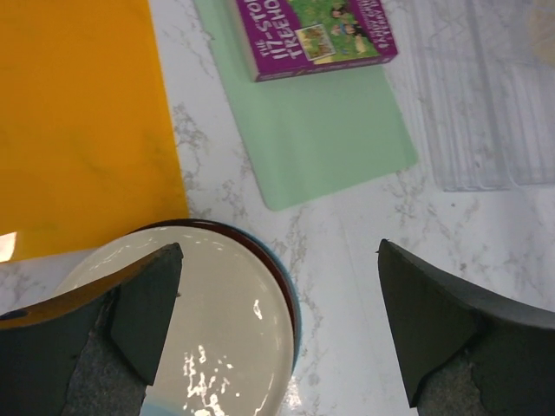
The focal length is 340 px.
**How much approach distance remains between the fingertips and the cream plate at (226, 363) in cm? Reply in plain English.**
In the gripper's forward direction, the gap from the tips to the cream plate measures 0.6 cm.

**How far must the arm move sideways so the gripper is aligned with the cream plate in cm? Reply in plain English.**
Measured left/right from the fingertips, the cream plate sits 4.8 cm left.

